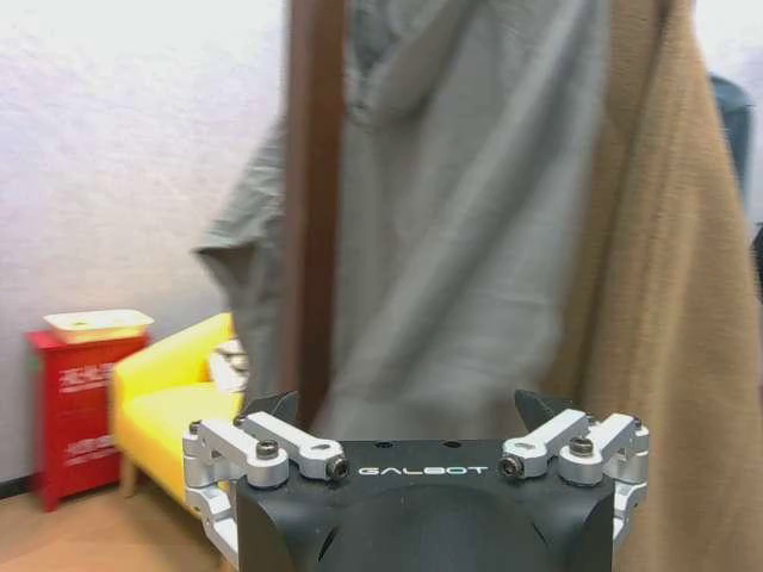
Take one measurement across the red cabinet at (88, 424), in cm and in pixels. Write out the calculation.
Actual size ~ 53.3 cm
Edge pixels: (88, 342), (88, 489)
Size in pixels = 489 - 342 = 147 px
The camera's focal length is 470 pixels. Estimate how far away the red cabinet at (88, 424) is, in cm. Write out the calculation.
Distance = focal length * actual size / size in pixels = 470 * 53.3 / 147 = 170.4 cm
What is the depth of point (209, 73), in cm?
192.5
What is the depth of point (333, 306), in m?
0.34
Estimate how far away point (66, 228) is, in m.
1.66
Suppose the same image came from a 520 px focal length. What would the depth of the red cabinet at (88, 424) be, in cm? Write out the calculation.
Distance = focal length * actual size / size in pixels = 520 * 53.3 / 147 = 188.5 cm
